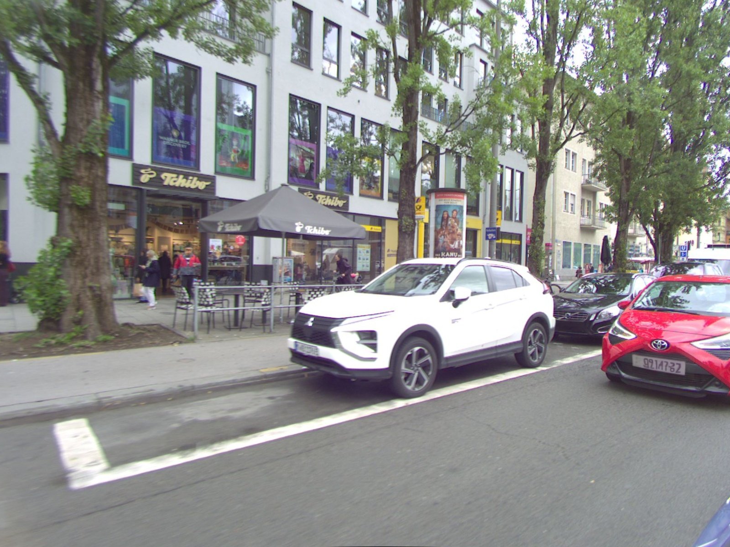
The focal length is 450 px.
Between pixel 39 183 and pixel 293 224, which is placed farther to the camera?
pixel 293 224

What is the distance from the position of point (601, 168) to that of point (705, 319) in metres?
21.9

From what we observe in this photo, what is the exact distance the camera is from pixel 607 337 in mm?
5874

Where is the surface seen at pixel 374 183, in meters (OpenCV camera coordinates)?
(0.47, -4.15, 21.56)

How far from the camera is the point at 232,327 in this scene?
9519mm

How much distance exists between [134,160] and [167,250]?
343 inches

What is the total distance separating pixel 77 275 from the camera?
782 cm

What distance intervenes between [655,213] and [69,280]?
30224mm

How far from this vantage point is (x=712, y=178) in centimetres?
2548

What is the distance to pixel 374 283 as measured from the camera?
6.85 meters

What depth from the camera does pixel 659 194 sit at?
82.6 ft

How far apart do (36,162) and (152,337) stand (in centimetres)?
328

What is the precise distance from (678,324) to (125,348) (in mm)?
7699

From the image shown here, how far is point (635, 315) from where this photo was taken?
228 inches

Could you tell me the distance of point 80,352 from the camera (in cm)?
715

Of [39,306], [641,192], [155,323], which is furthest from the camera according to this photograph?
[641,192]

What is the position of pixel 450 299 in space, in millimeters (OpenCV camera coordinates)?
(1117, 326, 5860)

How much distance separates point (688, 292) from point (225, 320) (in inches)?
349

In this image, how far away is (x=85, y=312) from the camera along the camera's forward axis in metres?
7.88

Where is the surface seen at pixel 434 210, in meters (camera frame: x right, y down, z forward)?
(2.48, -2.17, 16.10)

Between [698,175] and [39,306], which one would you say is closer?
[39,306]

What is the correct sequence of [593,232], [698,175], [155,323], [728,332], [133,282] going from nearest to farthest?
[728,332] → [155,323] → [133,282] → [698,175] → [593,232]

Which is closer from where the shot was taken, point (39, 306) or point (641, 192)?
point (39, 306)
